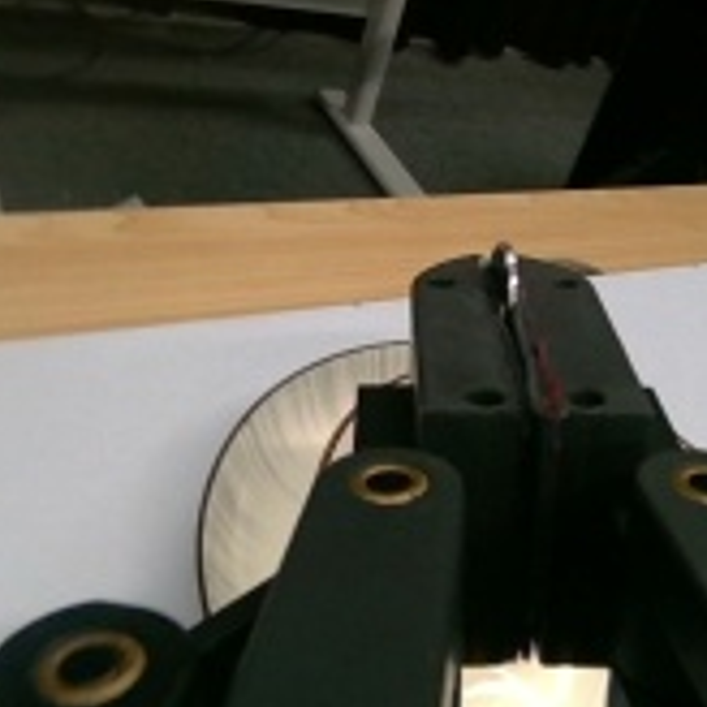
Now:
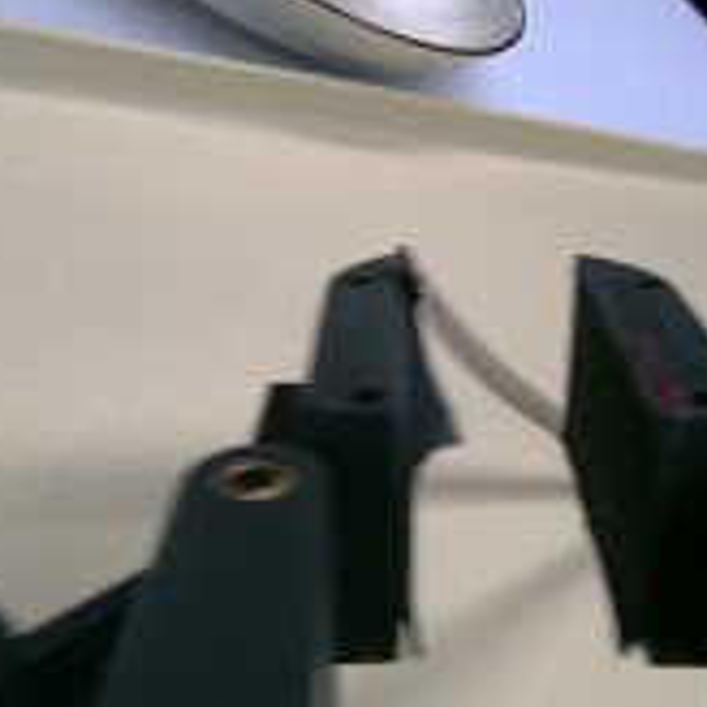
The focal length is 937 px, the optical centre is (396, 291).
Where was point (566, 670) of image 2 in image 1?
out of view
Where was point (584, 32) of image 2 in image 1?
out of view
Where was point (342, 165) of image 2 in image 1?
out of view
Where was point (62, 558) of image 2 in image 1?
out of view
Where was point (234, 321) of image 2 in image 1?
out of view
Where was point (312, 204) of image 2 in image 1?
out of view
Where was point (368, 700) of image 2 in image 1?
out of view
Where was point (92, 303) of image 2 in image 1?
out of view
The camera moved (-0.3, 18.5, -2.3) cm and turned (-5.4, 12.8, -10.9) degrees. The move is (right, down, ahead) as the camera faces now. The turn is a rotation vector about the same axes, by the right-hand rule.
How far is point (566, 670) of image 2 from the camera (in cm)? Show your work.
In image 1: out of view, so can't triangulate
Depth by eye ~ 17.7 cm
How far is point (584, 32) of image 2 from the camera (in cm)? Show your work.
In image 1: out of view, so can't triangulate
Depth by eye ~ 45.5 cm
